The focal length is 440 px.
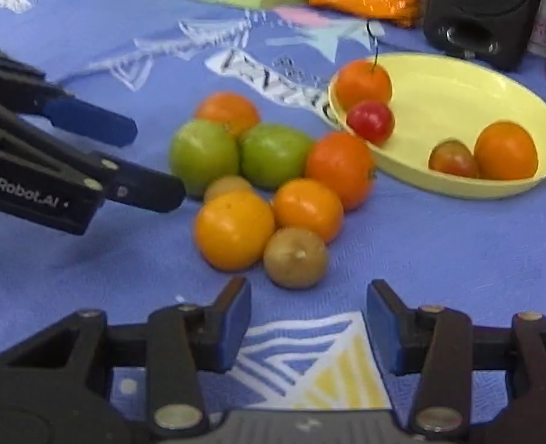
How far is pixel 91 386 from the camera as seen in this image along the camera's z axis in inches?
2.67

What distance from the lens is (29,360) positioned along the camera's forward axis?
71 mm

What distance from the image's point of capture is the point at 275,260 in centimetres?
17.7

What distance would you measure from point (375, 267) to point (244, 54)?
0.262m

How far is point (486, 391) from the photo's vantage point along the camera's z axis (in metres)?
0.132

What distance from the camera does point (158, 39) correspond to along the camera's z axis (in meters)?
0.422

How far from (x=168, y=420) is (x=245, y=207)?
0.134 m

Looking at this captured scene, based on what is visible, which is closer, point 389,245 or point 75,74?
point 389,245

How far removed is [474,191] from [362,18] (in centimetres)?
35.8

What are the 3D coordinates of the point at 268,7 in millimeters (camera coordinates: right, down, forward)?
(-8, -268, 514)

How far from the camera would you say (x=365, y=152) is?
0.729 feet

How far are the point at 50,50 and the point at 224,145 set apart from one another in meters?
0.315

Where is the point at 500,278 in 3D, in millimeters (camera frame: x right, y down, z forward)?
(110, 29, 196)

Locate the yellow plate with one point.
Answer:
(531, 131)

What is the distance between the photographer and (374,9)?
0.486m

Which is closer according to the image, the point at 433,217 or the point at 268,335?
the point at 268,335

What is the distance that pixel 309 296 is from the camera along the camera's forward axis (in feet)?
0.605
